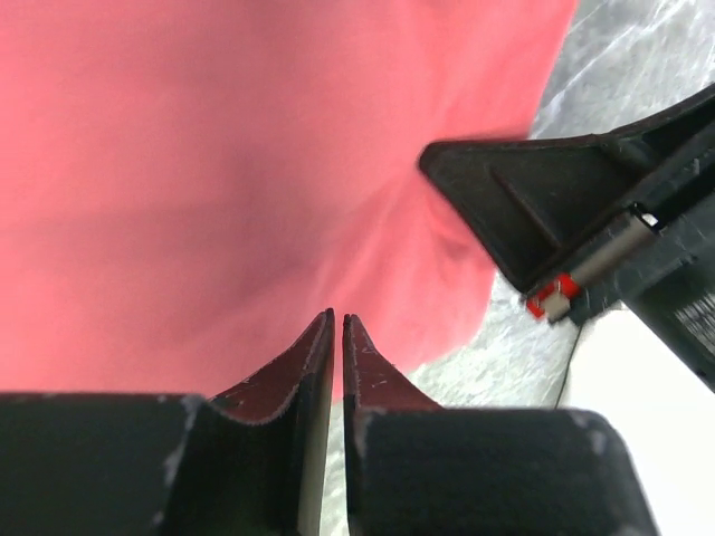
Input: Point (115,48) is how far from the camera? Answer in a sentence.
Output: The range from the camera to point (115,48) is 119 mm.
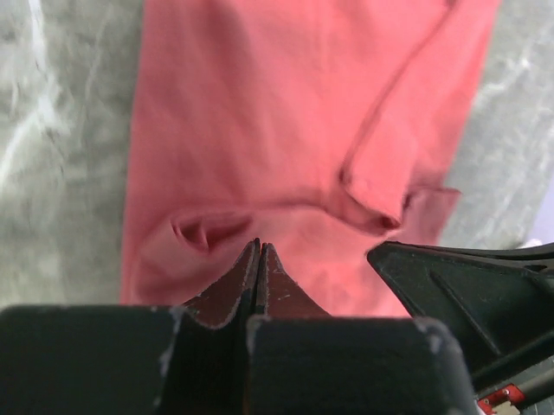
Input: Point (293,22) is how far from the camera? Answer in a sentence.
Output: The range from the camera to point (293,22) is 148 mm.
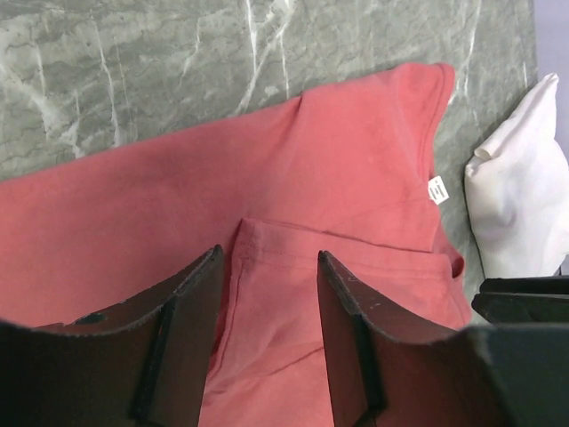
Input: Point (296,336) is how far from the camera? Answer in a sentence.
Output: The range from the camera to point (296,336) is 201 mm.
